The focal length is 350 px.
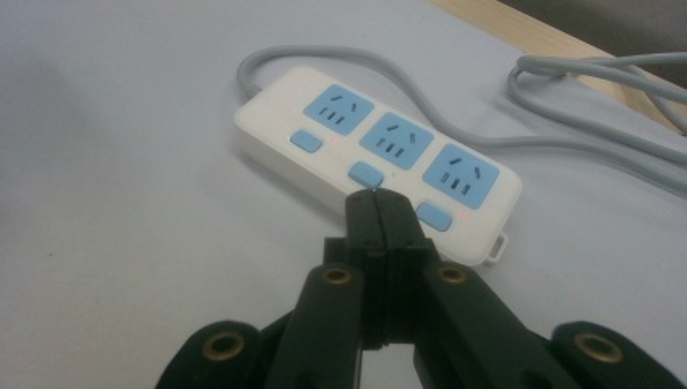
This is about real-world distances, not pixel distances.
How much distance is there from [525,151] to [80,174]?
0.30 meters

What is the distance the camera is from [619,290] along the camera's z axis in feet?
0.64

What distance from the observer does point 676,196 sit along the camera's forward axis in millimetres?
233

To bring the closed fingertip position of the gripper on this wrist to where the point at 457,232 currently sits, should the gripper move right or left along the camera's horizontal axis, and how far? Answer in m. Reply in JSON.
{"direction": "right", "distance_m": 0.049}

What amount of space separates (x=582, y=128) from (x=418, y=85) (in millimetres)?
126

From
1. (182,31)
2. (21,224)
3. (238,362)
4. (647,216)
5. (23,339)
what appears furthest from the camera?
(182,31)

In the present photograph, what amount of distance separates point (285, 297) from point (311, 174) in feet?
0.22

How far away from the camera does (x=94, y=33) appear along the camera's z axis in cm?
29.7

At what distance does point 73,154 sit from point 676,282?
377 mm

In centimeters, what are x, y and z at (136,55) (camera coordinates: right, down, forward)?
(-16.8, -11.3, 28.5)

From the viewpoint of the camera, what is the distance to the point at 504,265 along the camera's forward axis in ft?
0.66

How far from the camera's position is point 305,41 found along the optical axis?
0.997 feet

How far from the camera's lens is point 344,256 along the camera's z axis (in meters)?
0.09

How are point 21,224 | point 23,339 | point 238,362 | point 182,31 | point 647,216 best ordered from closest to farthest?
point 238,362 < point 23,339 < point 21,224 < point 647,216 < point 182,31

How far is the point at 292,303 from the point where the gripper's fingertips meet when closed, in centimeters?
9.5

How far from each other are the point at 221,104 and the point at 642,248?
293 millimetres

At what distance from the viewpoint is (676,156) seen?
24.5 centimetres

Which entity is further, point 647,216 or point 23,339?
point 647,216

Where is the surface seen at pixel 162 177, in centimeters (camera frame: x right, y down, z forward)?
(-11.5, -1.1, 22.3)

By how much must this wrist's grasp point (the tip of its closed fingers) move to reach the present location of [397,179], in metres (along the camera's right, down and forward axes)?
(0.021, -0.015, 0.082)

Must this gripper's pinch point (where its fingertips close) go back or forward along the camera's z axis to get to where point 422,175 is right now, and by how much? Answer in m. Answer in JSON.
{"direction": "forward", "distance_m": 0.083}

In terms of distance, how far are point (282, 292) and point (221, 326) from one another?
5.13 inches

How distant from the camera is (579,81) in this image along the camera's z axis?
29.1 centimetres

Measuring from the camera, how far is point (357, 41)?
307 millimetres

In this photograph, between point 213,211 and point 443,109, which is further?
point 443,109

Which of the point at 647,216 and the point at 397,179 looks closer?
the point at 397,179

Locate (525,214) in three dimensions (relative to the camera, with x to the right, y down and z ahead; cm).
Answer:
(11.5, 1.3, 22.0)
